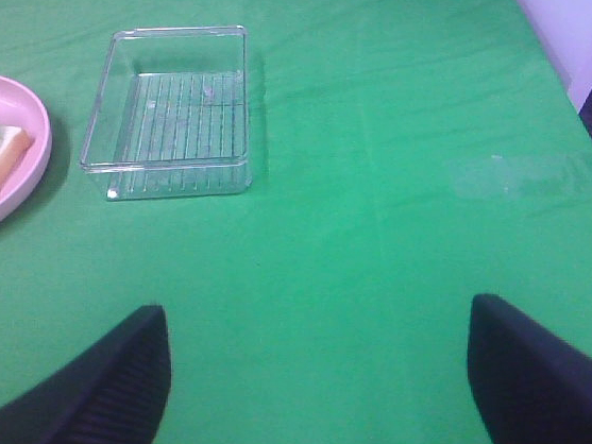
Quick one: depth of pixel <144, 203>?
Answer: 458 mm
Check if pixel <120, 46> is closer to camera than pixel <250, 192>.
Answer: no
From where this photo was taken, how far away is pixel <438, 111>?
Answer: 528 mm
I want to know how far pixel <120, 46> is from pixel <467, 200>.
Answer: 371 mm
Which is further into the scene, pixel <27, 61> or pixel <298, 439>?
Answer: pixel <27, 61>
